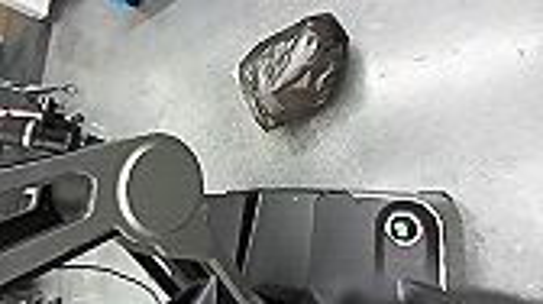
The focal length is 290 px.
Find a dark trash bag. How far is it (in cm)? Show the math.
Pixel: (292, 69)
Endpoints: (248, 96), (346, 47)
Apparent size = √((346 − 248)² + (96 − 47)²) = 110 px
Physical size ≈ 30.8 cm
Depth = focal length × physical size ÷ apparent size = 290 × 30.8 ÷ 110 = 81.2 cm
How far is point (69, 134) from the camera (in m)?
0.581
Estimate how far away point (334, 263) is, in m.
0.543
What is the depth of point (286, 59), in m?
0.815
